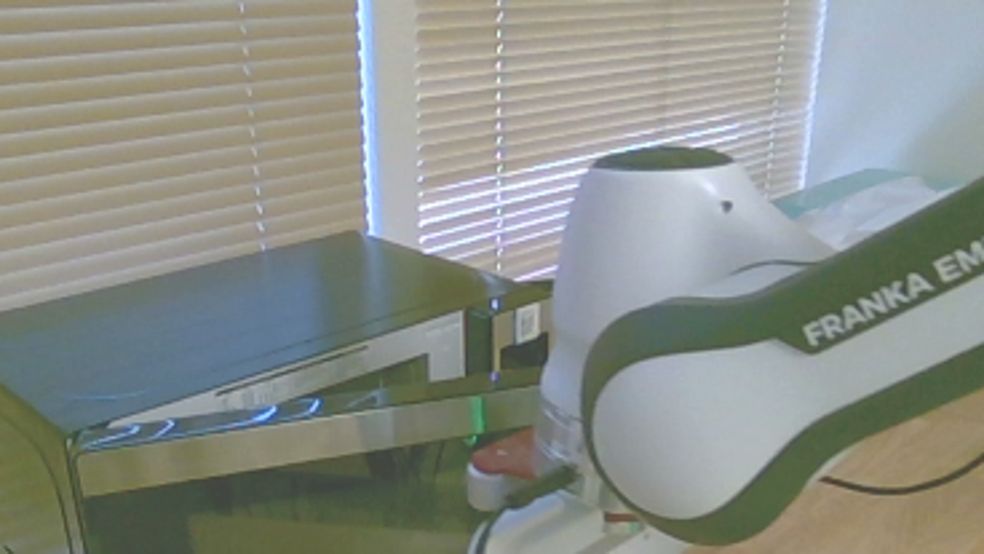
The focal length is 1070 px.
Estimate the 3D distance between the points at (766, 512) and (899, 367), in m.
0.075
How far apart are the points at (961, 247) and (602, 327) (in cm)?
19.4
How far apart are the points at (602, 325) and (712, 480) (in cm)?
13.2
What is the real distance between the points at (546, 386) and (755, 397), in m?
0.182
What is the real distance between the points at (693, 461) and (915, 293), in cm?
9.7
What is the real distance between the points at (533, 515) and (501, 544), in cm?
2.4
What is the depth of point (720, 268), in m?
0.489
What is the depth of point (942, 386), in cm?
35.0
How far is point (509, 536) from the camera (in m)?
0.526
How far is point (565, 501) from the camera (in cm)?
55.4
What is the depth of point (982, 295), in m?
0.337
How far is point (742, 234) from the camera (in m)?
0.479
